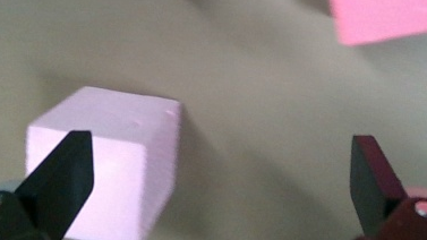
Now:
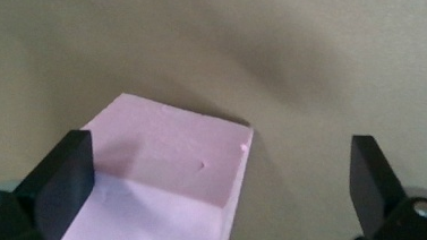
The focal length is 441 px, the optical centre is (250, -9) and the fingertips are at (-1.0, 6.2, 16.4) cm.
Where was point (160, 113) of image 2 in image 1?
[110, 96]
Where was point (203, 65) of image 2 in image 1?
[136, 61]
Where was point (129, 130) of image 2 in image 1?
[87, 108]
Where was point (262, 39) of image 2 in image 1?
[173, 41]
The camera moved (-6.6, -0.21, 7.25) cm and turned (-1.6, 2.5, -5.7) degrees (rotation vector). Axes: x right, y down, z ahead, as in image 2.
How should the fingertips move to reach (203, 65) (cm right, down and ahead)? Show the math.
Match in image 1: (136, 61)
Lens distortion: small
With the camera's turn undone = (136, 61) rotated by (1.6, -2.5, 5.7) degrees = (110, 37)
Shift in x = 110 - 203 = -93 px
Pixels from centre = 110 - 250 = -140 px
Depth = (focal length × move right - pixels from centre × move ahead) / shift = (441 × (-6.6) - (-140) × 7.25) / (-93) = (-2910.6 - (-1015)) / (-93) = -1895.6 / (-93) = 20.4 cm
Right of the camera = (x - centre x) × depth / focal length = (203 - 250) × 20.4 / 441 = -2.2 cm
Down from the camera = (y - centre y) × depth / focal length = (65 - (-9)) × 20.4 / 441 = 3.4 cm
From the fingertips = (right, down, depth) - fingertips = (-2.2, 3.4, 20.4) - (-1.0, 6.2, 16.4) = (-1.2, -2.8, 4.0) cm
Would closing now pinch that exact spot? no
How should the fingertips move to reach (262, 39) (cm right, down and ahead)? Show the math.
Match in image 1: (173, 41)
Lens distortion: small
With the camera's turn undone = (173, 41) rotated by (1.6, -2.5, 5.7) degrees = (149, 20)
Shift in x = 149 - 262 = -113 px
Pixels from centre = 149 - 250 = -101 px
Depth = (focal length × move right - pixels from centre × move ahead) / shift = (441 × (-6.6) - (-101) × 7.25) / (-113) = (-2910.6 - (-732.25)) / (-113) = -2178.35 / (-113) = 19.3 cm
Right of the camera = (x - centre x) × depth / focal length = (262 - 250) × 19.3 / 441 = 0.5 cm
Down from the camera = (y - centre y) × depth / focal length = (39 - (-9)) × 19.3 / 441 = 2.1 cm
From the fingertips = (right, down, depth) - fingertips = (0.5, 2.1, 19.3) - (-1.0, 6.2, 16.4) = (1.5, -4.1, 2.9) cm
Would closing now pinch that exact spot? no
